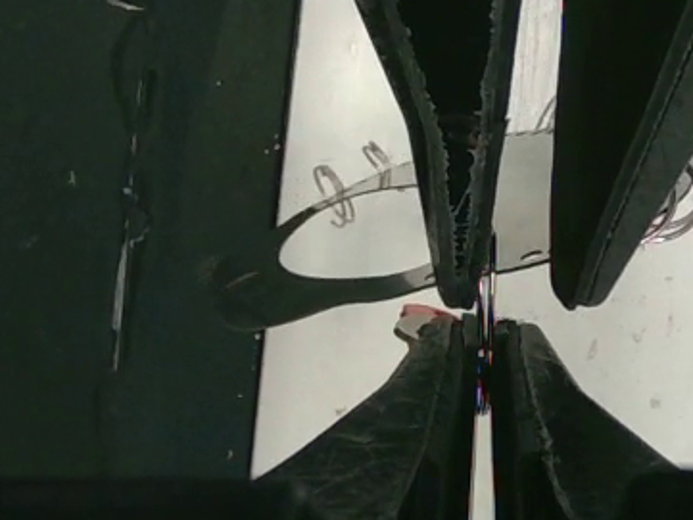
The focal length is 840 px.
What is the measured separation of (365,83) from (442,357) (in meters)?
0.27

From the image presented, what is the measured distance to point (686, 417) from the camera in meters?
0.41

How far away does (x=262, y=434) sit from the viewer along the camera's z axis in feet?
1.33

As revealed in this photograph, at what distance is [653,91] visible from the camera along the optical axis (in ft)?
0.30

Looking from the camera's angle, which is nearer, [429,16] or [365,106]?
[429,16]

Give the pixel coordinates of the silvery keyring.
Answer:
(344, 212)

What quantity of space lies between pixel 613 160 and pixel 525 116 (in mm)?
281

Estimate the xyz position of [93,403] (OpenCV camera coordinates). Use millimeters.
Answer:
(-110, 64, 400)

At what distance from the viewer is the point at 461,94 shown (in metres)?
0.09

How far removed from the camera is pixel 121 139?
0.38m

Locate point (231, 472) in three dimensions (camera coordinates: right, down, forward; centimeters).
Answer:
(-5.1, 9.9, 40.7)

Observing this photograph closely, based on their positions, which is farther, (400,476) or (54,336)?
(54,336)

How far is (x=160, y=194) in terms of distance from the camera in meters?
0.38

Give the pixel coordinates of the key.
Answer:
(423, 321)

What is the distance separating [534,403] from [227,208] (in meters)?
0.30

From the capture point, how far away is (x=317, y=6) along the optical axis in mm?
368

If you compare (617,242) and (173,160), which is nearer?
(617,242)

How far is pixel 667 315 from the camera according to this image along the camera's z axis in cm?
39.6

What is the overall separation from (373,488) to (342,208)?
315mm
